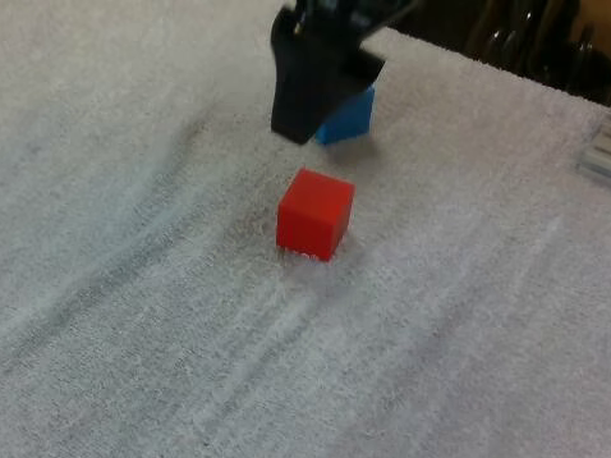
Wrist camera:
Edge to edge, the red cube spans 0.050m.
